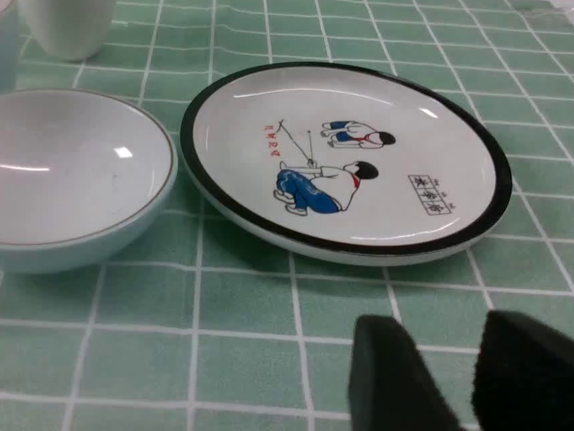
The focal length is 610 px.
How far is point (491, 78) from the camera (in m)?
0.490
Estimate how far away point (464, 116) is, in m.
0.403
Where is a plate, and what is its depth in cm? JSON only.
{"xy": [343, 161], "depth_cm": 38.2}
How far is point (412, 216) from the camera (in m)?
0.348
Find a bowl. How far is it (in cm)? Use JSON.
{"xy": [37, 181], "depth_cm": 34.5}
